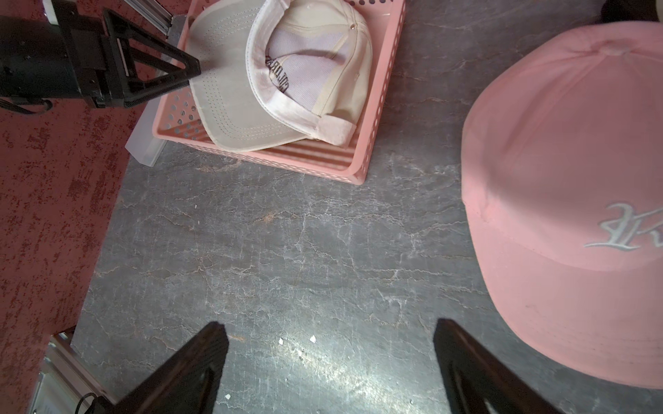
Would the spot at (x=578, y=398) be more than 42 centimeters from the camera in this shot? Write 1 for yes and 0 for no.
0

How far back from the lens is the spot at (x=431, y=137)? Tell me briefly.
Roughly 28.8 centimeters.

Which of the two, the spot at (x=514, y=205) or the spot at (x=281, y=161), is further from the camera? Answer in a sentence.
The spot at (x=281, y=161) is deeper.

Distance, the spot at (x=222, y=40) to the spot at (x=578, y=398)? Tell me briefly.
Roughly 50.5 centimeters.

